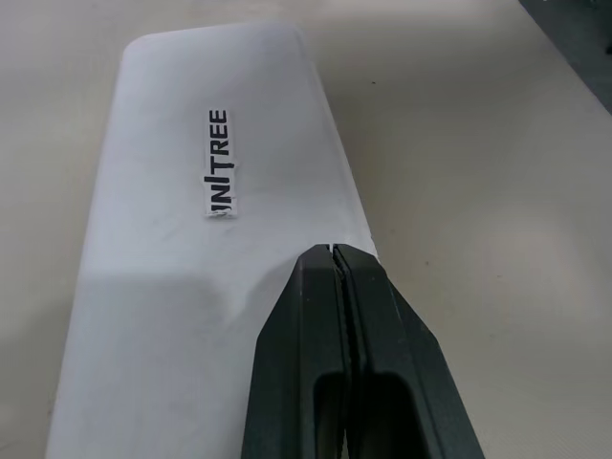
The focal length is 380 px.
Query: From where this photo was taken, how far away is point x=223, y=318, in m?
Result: 0.095m
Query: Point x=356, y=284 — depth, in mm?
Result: 73mm
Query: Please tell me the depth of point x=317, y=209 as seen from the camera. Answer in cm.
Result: 11.3cm
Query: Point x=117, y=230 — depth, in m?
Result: 0.111m
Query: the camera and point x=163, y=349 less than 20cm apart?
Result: Yep
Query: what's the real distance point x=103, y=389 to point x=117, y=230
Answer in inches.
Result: 1.8in
